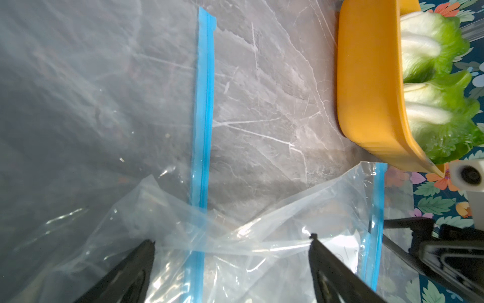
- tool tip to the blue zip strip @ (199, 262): 4 centimeters.
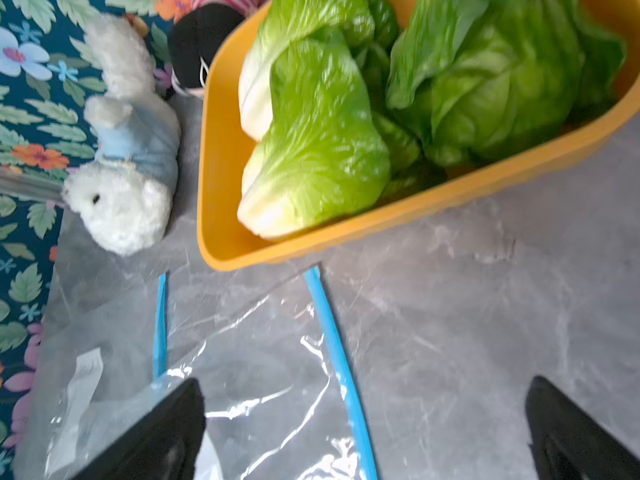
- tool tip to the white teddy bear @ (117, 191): 44 centimeters.
